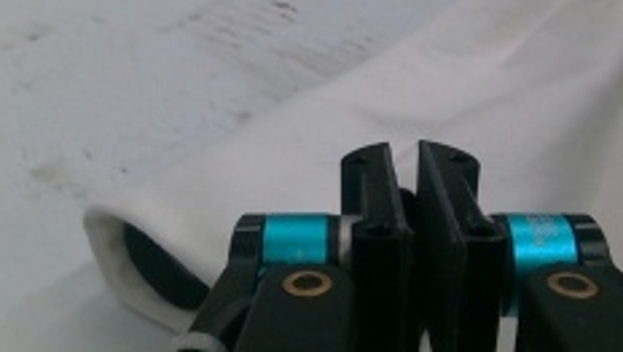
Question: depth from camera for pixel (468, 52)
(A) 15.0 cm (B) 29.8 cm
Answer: B

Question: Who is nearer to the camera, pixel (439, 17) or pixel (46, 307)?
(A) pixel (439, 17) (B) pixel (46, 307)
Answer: B

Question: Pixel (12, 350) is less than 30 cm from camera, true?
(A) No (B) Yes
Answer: B

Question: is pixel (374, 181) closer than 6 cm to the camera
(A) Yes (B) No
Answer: B

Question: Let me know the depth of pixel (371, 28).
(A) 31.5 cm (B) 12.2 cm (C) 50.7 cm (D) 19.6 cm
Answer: A

